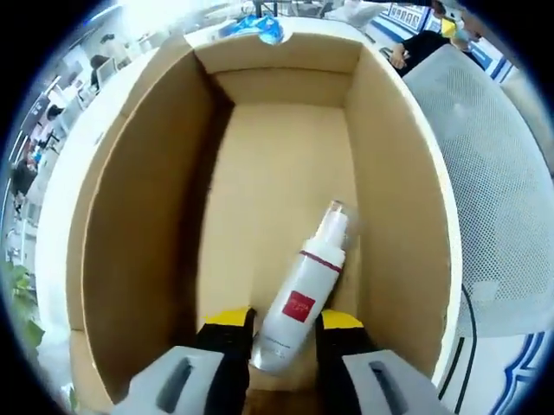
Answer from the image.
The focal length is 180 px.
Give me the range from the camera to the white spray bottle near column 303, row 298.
~9.5 centimetres.
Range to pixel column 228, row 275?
~13.0 centimetres.
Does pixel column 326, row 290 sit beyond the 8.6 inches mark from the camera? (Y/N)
N.
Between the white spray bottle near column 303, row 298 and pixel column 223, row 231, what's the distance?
~8.1 centimetres.
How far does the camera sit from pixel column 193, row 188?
~14.6 centimetres.
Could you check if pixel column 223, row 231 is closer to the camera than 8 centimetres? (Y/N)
N.
